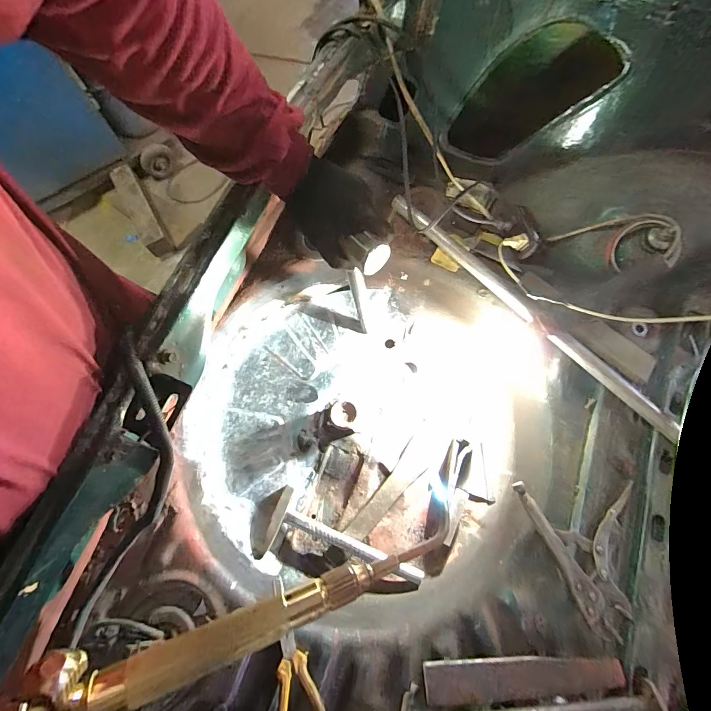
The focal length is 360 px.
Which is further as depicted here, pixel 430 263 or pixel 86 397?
pixel 430 263

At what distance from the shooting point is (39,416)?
10.51 inches

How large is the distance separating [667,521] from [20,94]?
2.36 metres

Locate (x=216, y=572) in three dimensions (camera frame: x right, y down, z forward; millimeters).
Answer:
(-204, 317, 522)

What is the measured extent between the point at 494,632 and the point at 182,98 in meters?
0.72

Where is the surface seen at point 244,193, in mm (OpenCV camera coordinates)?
(-128, -187, 411)

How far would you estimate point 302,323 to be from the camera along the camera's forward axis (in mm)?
771

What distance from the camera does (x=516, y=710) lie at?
45.3cm

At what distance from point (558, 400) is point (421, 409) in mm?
240

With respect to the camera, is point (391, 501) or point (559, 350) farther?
point (391, 501)

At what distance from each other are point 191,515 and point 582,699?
590 millimetres

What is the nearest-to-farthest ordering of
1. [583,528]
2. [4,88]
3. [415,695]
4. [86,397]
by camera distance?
[86,397] < [415,695] < [583,528] < [4,88]

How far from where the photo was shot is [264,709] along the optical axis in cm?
46.0

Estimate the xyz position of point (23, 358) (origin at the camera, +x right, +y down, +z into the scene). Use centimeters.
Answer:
(-22.3, 0.2, 23.9)

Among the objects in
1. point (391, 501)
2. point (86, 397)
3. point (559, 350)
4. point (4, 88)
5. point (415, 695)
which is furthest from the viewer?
point (4, 88)

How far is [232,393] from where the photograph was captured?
722mm

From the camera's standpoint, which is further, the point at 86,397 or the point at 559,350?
the point at 559,350

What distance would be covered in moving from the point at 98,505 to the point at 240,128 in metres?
0.39

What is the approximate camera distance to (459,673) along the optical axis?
18.60 inches

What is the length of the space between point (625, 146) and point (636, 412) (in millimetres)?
427

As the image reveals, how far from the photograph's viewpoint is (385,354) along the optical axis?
2.546ft

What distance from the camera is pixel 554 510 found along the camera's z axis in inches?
21.33

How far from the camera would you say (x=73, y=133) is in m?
1.52
